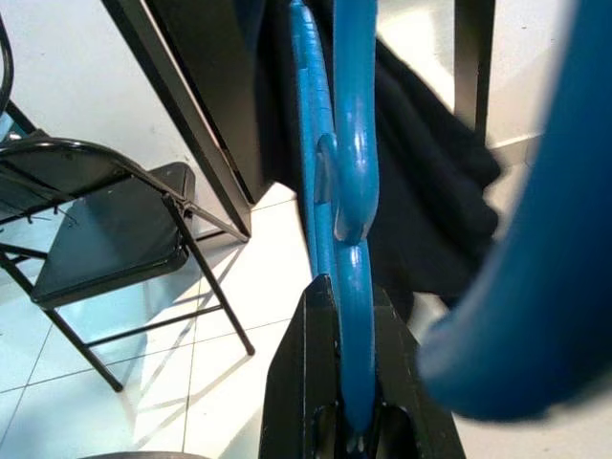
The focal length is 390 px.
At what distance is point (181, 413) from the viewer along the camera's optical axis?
95.5 centimetres

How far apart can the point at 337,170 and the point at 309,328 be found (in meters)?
0.034

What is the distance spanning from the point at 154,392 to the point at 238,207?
54.7 cm

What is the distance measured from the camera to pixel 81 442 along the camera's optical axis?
976 mm

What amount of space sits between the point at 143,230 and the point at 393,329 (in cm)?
88.7

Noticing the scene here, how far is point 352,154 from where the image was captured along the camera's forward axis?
61 millimetres

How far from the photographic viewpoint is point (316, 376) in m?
0.068

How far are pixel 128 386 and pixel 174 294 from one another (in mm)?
288

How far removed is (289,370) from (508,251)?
4.4 centimetres

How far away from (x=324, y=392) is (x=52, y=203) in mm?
881

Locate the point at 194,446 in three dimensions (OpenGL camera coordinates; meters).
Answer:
(-0.257, -0.513, -0.895)

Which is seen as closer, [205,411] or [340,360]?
[340,360]

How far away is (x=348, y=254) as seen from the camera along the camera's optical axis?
0.066 meters

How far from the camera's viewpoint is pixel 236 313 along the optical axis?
3.565 ft

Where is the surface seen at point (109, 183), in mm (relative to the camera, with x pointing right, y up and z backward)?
(-382, 82, -752)

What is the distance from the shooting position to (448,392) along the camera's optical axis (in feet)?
0.236

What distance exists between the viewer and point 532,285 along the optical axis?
0.201ft

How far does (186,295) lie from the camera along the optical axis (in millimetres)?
1202

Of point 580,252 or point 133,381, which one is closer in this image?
point 580,252

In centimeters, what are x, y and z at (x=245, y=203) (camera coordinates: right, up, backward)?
(-19.2, 7.0, -123.9)

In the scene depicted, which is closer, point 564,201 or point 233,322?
point 564,201
